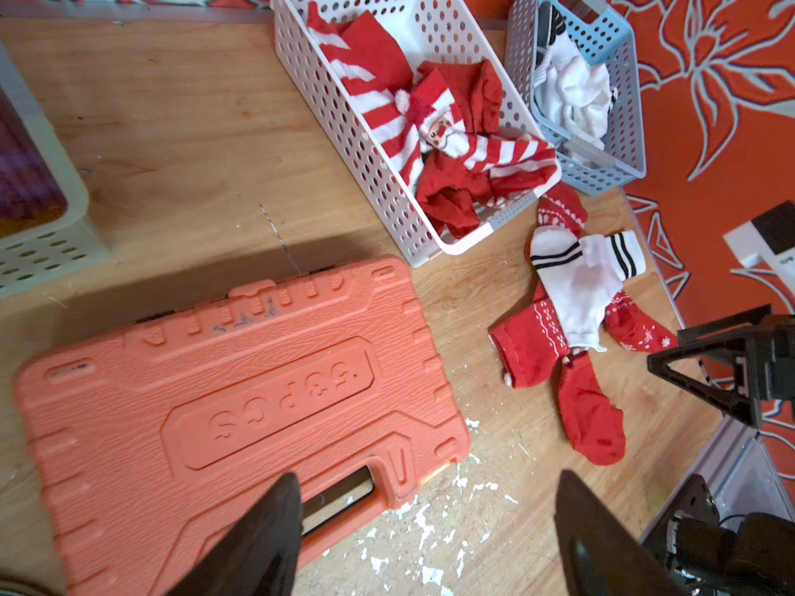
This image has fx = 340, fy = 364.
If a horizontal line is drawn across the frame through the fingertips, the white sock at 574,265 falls above it.
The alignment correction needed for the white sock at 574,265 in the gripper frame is 19.9cm to the right and 8.6cm down.
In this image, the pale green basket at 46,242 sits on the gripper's left.
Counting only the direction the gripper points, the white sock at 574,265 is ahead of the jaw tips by 36.4cm.
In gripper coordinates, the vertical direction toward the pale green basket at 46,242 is up.
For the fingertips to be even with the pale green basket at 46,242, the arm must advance 13.8cm.
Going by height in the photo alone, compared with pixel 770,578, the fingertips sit higher.
